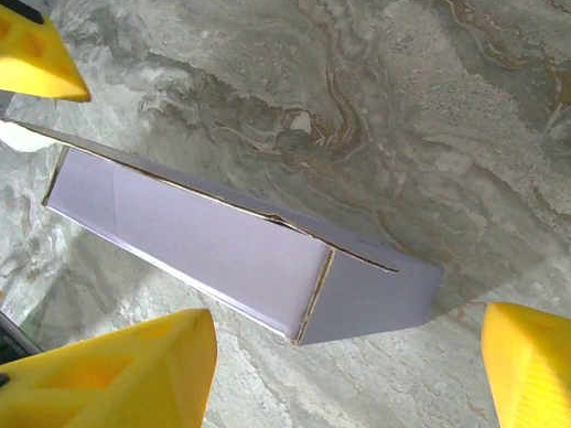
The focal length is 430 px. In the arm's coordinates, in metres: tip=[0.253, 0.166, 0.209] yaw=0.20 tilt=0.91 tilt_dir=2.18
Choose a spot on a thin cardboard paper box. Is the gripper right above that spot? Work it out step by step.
Thin cardboard paper box: at (300, 274)
Spot straight below the gripper: (497, 326)
Error right in the image ≈ -0.046 m
Error up in the image ≈ 0.019 m
Image right, in the arm's axes = (cos(yaw), sin(yaw)) = (cos(0.20), sin(0.20)) = (0.980, 0.199)
Image up, in the arm's axes = (-sin(yaw), cos(yaw)) = (-0.199, 0.980)
Move = error right · image right + error up · image up = -0.046 · (0.980, 0.199) + 0.019 · (-0.199, 0.980) = (-0.049, 0.009) m
New position = tip + move = (0.253, 0.166) + (-0.049, 0.009) = (0.204, 0.175) m
Length of the move = √((-0.049)² + 0.009²) = 0.050 m
Lined up (within 0.02 m)? 0.050 ≥ 0.02, so no
